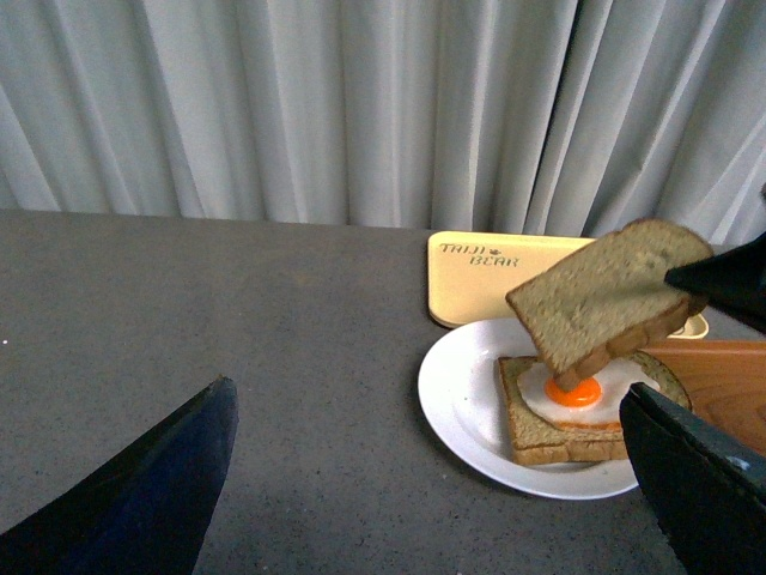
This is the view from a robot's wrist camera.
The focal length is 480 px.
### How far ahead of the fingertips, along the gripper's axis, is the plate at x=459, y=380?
The plate at x=459, y=380 is 0.26 m ahead.

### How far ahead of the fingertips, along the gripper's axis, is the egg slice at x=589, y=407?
The egg slice at x=589, y=407 is 0.20 m ahead.

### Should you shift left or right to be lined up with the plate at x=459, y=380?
Right.

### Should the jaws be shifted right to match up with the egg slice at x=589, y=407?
Yes.

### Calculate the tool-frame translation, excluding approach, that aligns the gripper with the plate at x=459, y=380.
The alignment correction needed for the plate at x=459, y=380 in the gripper frame is 0.06 m to the right and 0.21 m down.

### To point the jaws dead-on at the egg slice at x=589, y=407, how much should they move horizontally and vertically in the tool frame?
Move the gripper 0.16 m to the right and 0.20 m down.

